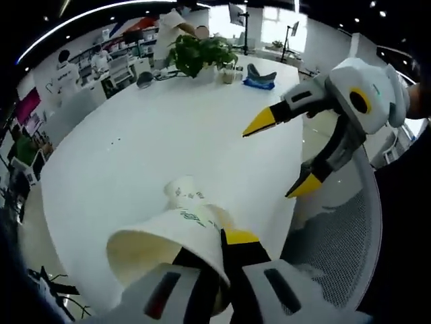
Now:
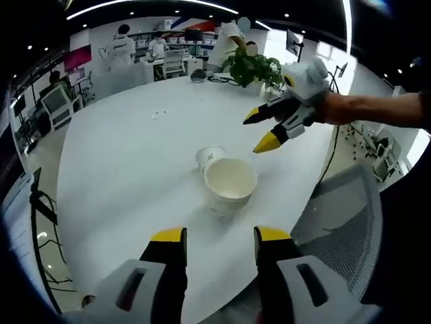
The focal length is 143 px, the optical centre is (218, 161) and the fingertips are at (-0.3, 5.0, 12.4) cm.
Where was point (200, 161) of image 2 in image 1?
[170, 196]
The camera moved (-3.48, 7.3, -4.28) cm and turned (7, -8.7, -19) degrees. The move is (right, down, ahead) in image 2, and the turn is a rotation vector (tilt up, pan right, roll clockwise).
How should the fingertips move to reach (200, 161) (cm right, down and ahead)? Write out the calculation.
In image 1: (170, 196)
Lens distortion: small
Without the rotation = (170, 196) rotated by (-7, 8.7, 19) degrees = (180, 199)
Shift in y = 199 - 161 = 38 px
Pixels from centre = 199 - 161 = 38 px
Depth = (focal length * move down - pixels from centre * move ahead) / shift = (143 * 7.3 - 38 * (-4.28)) / 38 = (1043.9 - (-162.64)) / 38 = 1206.54 / 38 = 31.8 cm
Right of the camera = (x - centre x) * depth / focal length = (200 - 218) * 31.8 / 143 = -4.0 cm
Down from the camera = (y - centre y) * depth / focal length = (161 - 161) * 31.8 / 143 = 0.0 cm
Offset = (right, down, depth) - fingertips = (-4.0, 0.0, 31.8) - (-0.3, 5.0, 12.4) = (-3.7, -5.0, 19.4) cm
Between the fingers? no
